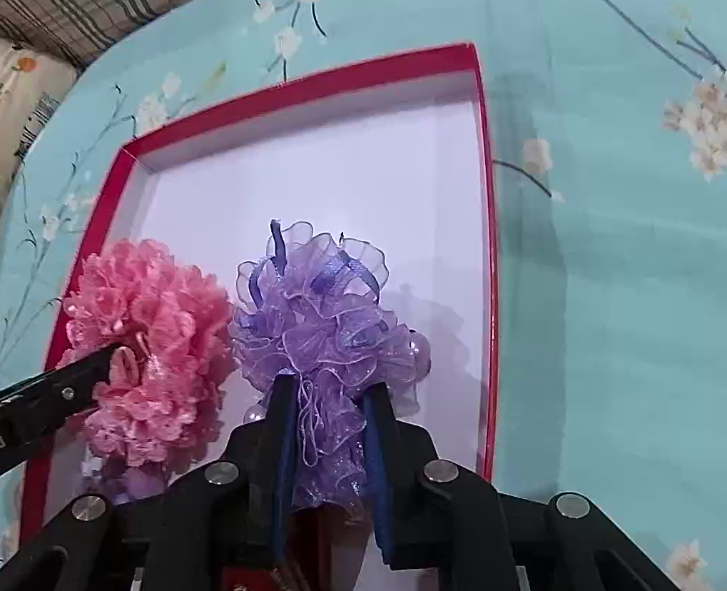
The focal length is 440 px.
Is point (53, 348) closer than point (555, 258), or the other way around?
point (555, 258)

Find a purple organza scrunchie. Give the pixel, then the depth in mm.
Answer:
[322,312], 124 mm

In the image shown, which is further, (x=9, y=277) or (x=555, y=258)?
(x=9, y=277)

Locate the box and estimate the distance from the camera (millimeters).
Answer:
(309, 92), 187 millimeters

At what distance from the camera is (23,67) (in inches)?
12.89

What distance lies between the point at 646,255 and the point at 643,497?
0.263 feet

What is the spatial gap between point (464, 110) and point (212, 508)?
0.558ft

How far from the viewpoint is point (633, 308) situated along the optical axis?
5.04 inches

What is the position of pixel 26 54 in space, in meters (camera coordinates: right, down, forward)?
(-0.382, -0.275, 0.334)

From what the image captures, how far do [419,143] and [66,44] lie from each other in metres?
0.454

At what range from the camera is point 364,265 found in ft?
0.453

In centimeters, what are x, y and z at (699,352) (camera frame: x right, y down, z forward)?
(11.2, 2.0, 11.3)

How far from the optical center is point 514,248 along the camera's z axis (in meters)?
0.151

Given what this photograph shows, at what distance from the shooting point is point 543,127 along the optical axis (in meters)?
0.157

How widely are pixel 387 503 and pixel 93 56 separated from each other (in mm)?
521

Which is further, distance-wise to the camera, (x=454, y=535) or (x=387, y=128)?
(x=387, y=128)

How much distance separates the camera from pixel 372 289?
0.131m

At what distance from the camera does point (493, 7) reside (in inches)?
6.54

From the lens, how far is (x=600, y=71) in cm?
14.8
